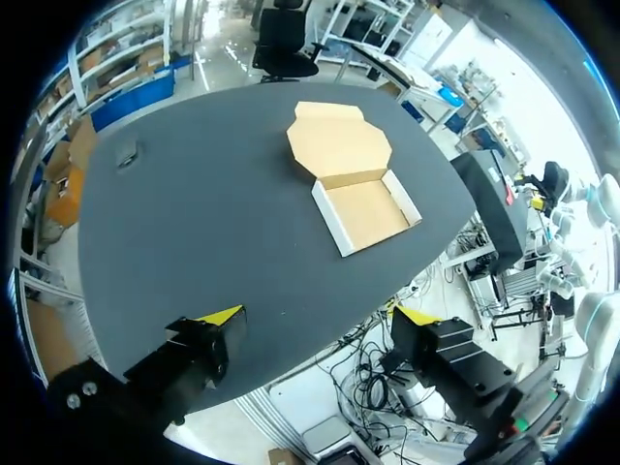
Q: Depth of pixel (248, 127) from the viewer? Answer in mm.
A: Roughly 410 millimetres.
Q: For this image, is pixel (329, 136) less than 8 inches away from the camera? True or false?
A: False.
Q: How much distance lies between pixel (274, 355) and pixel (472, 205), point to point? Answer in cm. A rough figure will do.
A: Roughly 81 centimetres.
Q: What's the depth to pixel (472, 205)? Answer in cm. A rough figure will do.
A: Roughly 62 centimetres.
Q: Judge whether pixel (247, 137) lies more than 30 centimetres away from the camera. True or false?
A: True.
